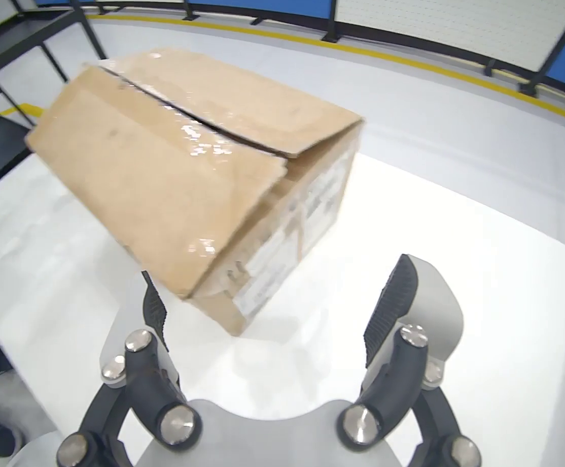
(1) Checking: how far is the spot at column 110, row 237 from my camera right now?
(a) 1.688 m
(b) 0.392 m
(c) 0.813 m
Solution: b
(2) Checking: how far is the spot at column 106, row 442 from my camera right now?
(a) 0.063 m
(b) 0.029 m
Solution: a
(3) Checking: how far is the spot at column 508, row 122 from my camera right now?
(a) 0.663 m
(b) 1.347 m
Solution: b
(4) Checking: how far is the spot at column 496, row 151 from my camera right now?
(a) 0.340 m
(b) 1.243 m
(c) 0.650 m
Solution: b
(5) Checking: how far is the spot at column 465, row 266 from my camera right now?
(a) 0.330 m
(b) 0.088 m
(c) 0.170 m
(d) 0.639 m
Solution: a
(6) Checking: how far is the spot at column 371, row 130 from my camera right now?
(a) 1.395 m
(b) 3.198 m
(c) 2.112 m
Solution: a
